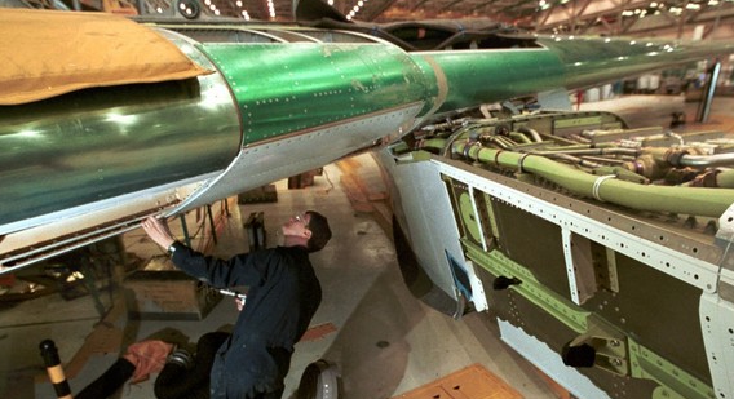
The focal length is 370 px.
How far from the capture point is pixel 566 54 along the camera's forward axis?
569 centimetres

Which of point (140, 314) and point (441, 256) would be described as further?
point (140, 314)

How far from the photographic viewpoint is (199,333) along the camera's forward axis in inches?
193

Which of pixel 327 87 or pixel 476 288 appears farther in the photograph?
pixel 476 288

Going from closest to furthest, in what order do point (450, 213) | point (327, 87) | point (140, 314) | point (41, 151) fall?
point (41, 151) → point (327, 87) → point (450, 213) → point (140, 314)

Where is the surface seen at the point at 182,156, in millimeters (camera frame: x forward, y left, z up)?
(2000, 952, 220)

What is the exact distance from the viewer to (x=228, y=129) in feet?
7.01

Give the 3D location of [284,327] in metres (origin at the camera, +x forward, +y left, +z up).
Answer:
(2.82, 0.61, -0.97)

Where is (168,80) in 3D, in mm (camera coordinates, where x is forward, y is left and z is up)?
(1918, 978, 589)

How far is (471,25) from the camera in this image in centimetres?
561

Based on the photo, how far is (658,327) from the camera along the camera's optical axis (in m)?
1.85

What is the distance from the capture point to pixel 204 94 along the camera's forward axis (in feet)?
6.82

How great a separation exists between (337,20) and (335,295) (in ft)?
12.4

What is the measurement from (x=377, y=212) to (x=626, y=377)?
6929mm

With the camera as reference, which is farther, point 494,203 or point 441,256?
point 441,256

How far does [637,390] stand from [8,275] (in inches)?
300

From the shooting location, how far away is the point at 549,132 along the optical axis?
4.25 meters

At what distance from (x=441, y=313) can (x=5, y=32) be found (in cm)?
460

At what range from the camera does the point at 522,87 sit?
490 centimetres

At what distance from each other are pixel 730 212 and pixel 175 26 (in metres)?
3.74

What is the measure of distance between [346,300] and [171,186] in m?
3.79

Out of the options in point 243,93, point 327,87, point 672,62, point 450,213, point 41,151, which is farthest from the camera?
point 672,62

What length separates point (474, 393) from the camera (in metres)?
3.59
